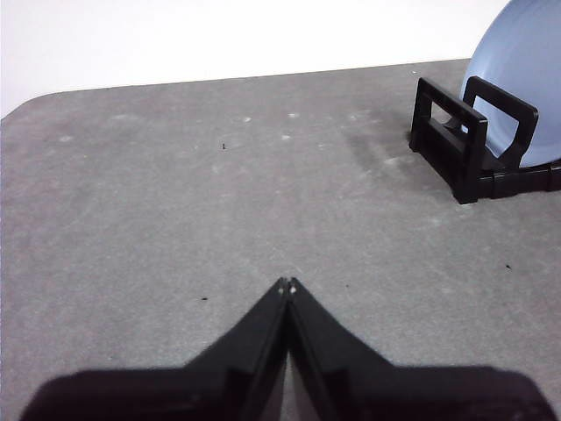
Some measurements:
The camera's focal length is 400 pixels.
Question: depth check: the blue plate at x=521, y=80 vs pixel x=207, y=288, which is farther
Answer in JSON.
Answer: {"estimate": "blue plate at x=521, y=80"}

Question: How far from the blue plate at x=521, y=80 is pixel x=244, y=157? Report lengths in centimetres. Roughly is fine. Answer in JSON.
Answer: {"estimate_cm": 29}

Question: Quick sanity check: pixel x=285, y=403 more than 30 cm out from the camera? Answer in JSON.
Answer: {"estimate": false}

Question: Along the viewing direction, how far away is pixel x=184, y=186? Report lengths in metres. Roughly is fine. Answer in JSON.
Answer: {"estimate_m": 0.40}

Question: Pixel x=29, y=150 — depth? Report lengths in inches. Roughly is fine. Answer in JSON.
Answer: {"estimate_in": 19}

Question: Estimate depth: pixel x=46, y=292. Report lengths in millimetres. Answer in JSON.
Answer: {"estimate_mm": 288}

